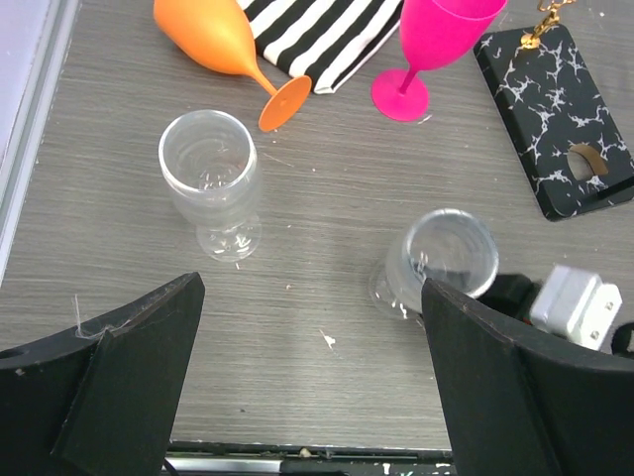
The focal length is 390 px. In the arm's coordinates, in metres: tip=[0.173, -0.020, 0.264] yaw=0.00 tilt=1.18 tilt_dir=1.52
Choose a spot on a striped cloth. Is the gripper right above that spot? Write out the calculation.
Striped cloth: pixel (322, 40)
Where the gripper would land: (281, 329)
Error right in the image ≈ 0.036 m
Error up in the image ≈ 0.347 m
Image right, in the arm's axes = (cos(yaw), sin(yaw)) = (cos(0.00), sin(0.00)) = (1.000, 0.000)
Image up, in the arm's axes = (-sin(yaw), cos(yaw)) = (0.000, 1.000)
Move = error right × image right + error up × image up = 0.036 × (1.000, 0.000) + 0.347 × (0.000, 1.000) = (0.036, 0.347) m
Goal = tip + move = (0.173, -0.020) + (0.036, 0.347) = (0.209, 0.327) m
Length of the move = √(0.036² + 0.347²) = 0.349 m
Lined up (within 0.02 m)? 0.349 ≥ 0.02, so no
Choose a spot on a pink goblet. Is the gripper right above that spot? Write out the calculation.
Pink goblet: pixel (441, 30)
Where the gripper would land: (281, 329)
Error right in the image ≈ 0.122 m
Error up in the image ≈ 0.245 m
Image right, in the arm's axes = (cos(yaw), sin(yaw)) = (cos(0.00), sin(0.00)) = (1.000, 0.000)
Image up, in the arm's axes = (-sin(yaw), cos(yaw)) = (0.000, 1.000)
Move = error right × image right + error up × image up = 0.122 × (1.000, 0.000) + 0.245 × (0.000, 1.000) = (0.122, 0.245) m
Goal = tip + move = (0.173, -0.020) + (0.122, 0.245) = (0.295, 0.225) m
Length of the move = √(0.122² + 0.245²) = 0.274 m
Lined up (within 0.02 m)? 0.274 ≥ 0.02, so no
